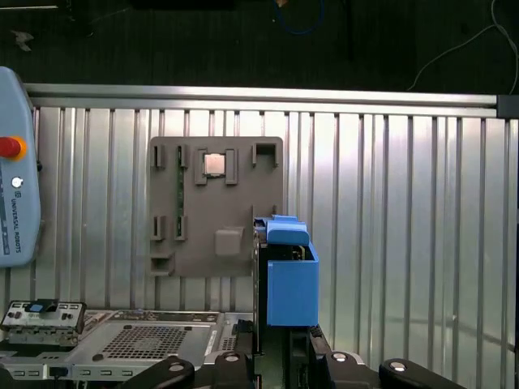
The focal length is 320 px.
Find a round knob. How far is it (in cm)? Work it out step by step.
Location: (10, 145)
Edge pixels: (10, 137), (10, 157)
Apparent size = 157 - 137 = 20 px
Real size ≈ 2.8 cm
Depth = focal length · real size / apparent size = 320 · 2.8 / 20 = 44.8 cm
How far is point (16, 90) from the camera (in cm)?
46.1
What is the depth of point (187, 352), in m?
0.362
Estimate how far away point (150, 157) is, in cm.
47.7
